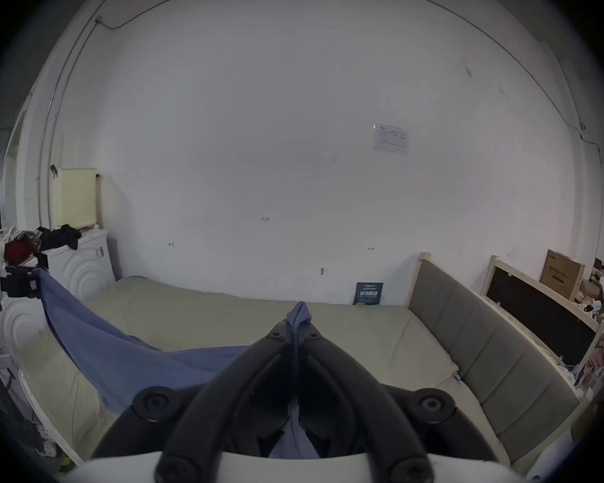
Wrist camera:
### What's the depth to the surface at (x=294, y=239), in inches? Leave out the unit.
42.5

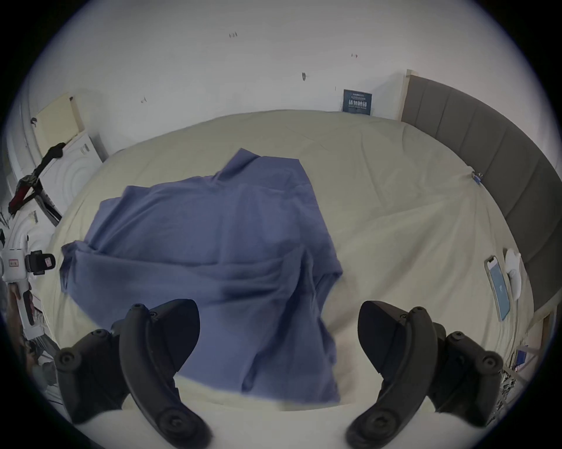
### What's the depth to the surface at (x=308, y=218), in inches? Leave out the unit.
9.7

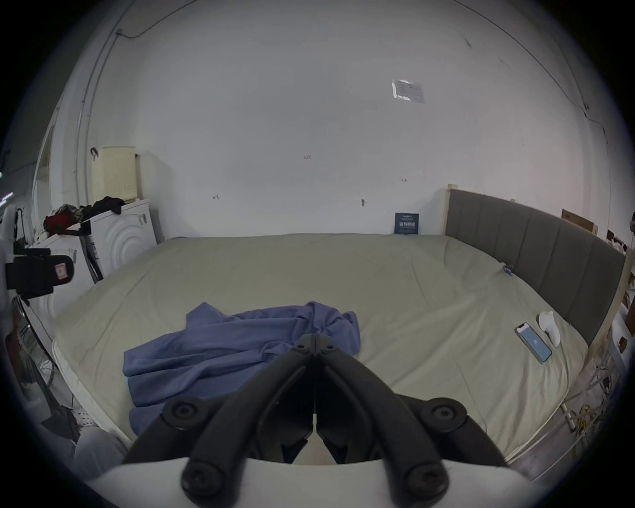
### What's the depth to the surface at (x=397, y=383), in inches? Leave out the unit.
10.4

